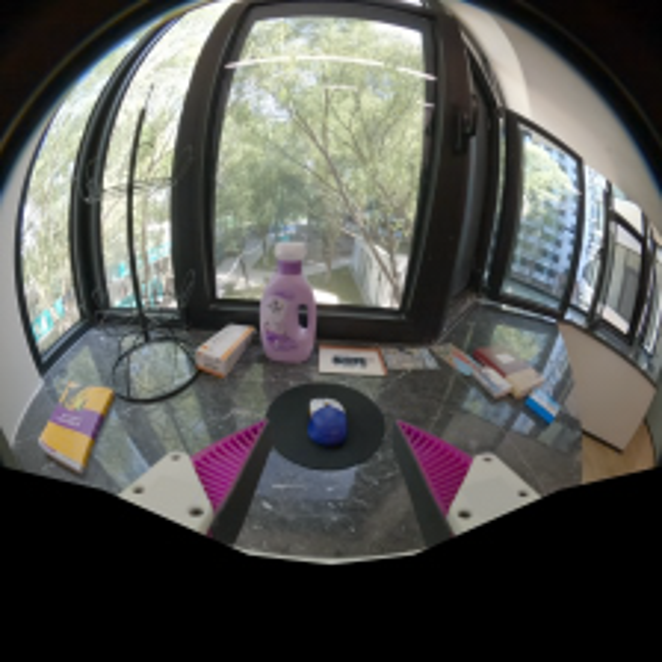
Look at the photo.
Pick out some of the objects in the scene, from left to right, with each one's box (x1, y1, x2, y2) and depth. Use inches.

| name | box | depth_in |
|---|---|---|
| black wire stand | [98, 100, 198, 402] | 20.6 |
| white and orange box | [195, 325, 254, 378] | 21.5 |
| purple detergent bottle | [260, 242, 316, 364] | 22.6 |
| round black mat | [266, 384, 384, 470] | 17.2 |
| blue and white mouse | [307, 399, 346, 446] | 15.5 |
| white card | [319, 346, 387, 375] | 24.9 |

